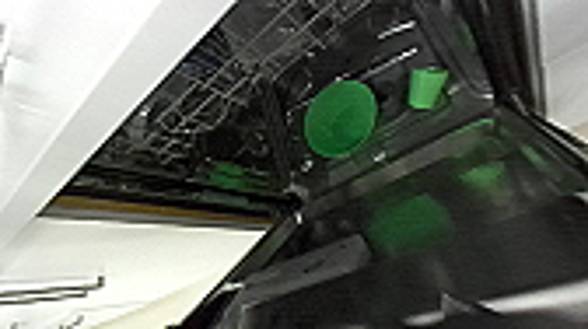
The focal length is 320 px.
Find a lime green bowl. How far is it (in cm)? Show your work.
Position in the image: (341, 120)
Endpoints: (341, 82), (341, 155)
Size in the image = 155 - 82 = 73 px
Actual size: about 16.7 cm
Depth = focal length * actual size / size in the image = 320 * 16.7 / 73 = 73.2 cm
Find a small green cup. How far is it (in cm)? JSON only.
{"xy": [428, 78], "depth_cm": 62.9}
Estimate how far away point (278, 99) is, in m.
0.833
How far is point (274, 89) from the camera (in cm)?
81.8
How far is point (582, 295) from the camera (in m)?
0.138
